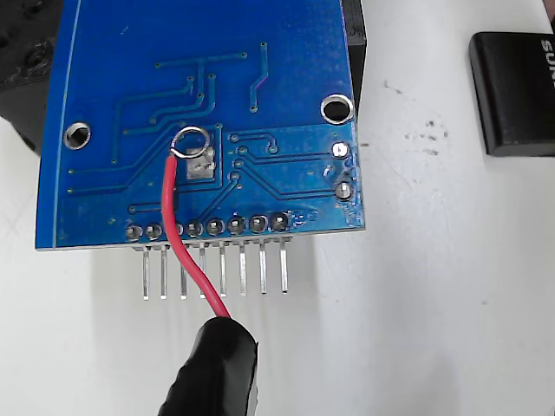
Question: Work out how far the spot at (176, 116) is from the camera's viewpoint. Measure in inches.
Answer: 6.1

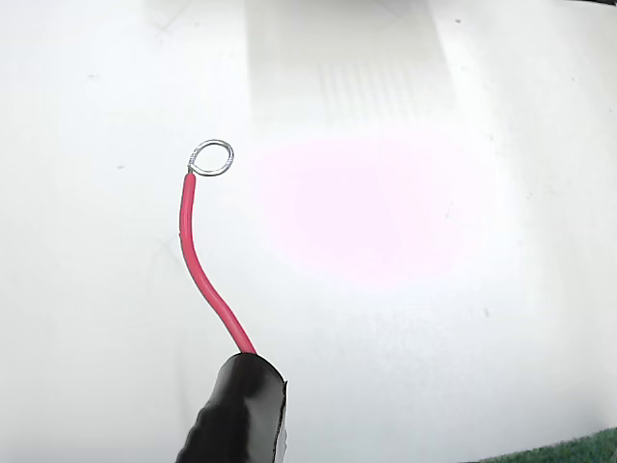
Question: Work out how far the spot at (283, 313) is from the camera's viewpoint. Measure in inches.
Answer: 12.4

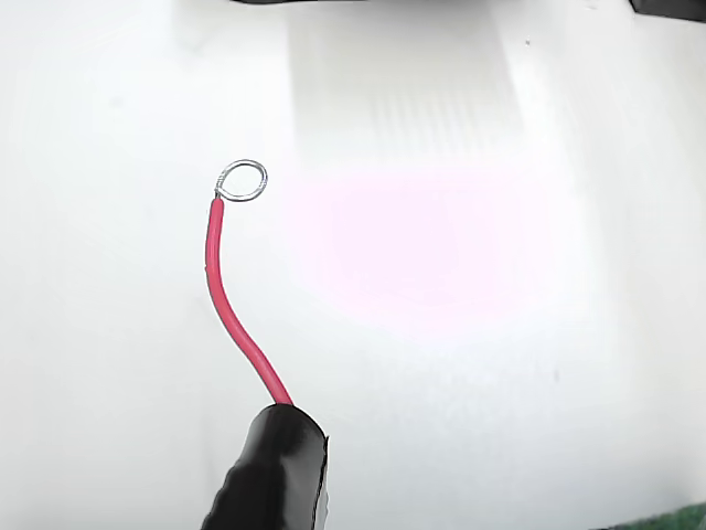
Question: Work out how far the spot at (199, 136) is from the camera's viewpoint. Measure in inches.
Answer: 14.6

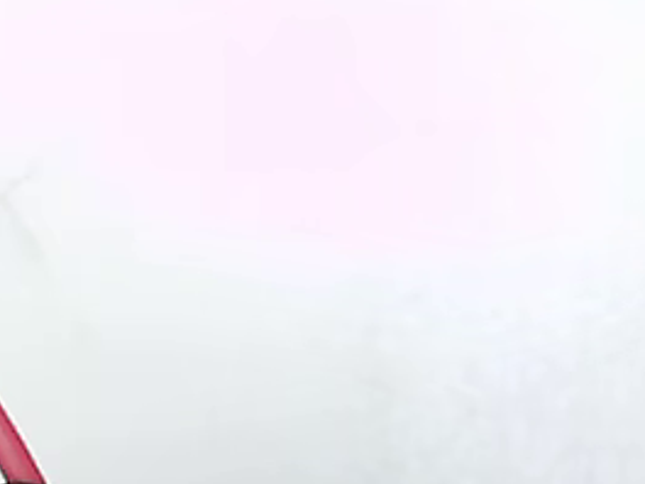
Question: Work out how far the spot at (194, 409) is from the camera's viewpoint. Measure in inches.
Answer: 12.3

